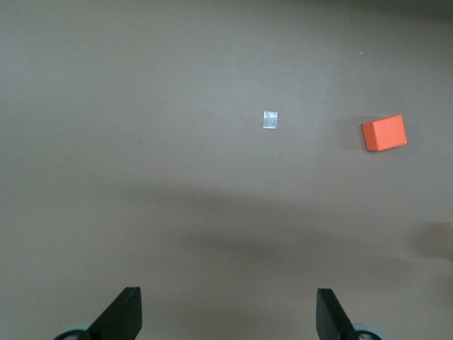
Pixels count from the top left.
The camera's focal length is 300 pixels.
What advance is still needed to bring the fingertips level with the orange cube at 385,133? 33.7 cm
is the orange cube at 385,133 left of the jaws nope
